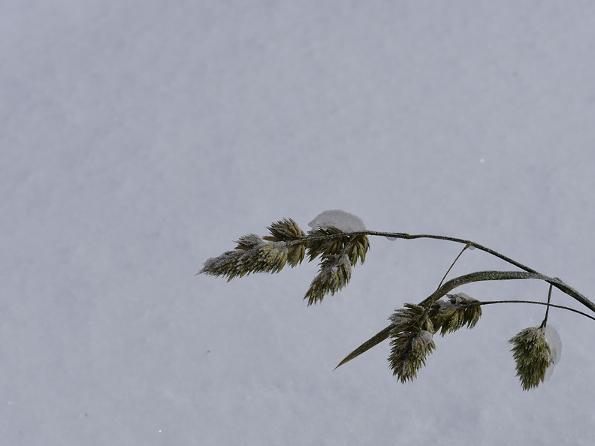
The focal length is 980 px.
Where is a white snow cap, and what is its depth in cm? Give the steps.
Position in the image: (338, 221)
Edges: (307, 223), (363, 223)
Span in the image = 363 - 307 = 56 px
Real span ≈ 1.5 cm
Depth = focal length · real span / span in the image = 980 · 1.5 / 56 = 26.2 cm
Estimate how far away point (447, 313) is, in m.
0.255
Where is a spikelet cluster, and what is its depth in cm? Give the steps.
Position in the image: (294, 255)
Edges: (205, 260), (366, 255)
Span in the image = √((366 - 205)² + (260 - 255)²) = 161 px
Real span ≈ 4.1 cm
Depth = focal length · real span / span in the image = 980 · 4.1 / 161 = 25.0 cm
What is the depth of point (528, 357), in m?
0.254
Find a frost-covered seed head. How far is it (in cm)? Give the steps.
Position in the image: (410, 342)
Edges: (404, 382), (415, 305)
Span in the image = √((415 - 404)² + (382 - 305)²) = 78 px
Real span ≈ 2.0 cm
Depth = focal length · real span / span in the image = 980 · 2.0 / 78 = 25.1 cm
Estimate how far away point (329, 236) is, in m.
0.252
